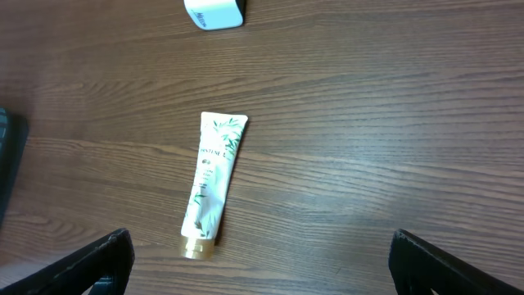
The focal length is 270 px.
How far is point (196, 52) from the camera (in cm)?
47.6
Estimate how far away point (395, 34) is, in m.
0.366
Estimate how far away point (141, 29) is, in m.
0.534
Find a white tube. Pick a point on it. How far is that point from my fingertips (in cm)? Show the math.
Where the fingertips would meet: pixel (258, 243), depth ≈ 9.5 cm
White tube: pixel (223, 126), depth ≈ 40.3 cm
Ahead = object depth - fingertip depth = 40.3 - 9.5 = 30.8 cm
Right of the fingertips ≈ -5.5 cm
Down from the fingertips ≈ -6.4 cm
Straight-line distance = √(ahead² + right² + down²) = √(30.8² + (-5.5)² + (-6.4)²) = 31.9 cm
